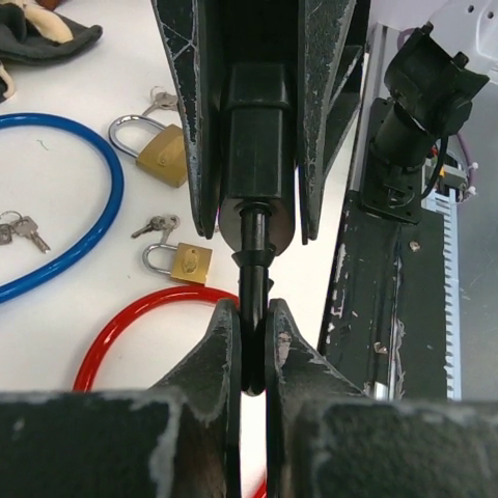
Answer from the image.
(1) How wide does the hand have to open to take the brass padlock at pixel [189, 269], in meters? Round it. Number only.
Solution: 0.03
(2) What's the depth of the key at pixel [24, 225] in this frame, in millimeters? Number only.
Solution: 381
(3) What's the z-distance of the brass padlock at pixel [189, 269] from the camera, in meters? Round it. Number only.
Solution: 0.39
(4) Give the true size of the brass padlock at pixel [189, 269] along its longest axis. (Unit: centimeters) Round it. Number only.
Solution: 6
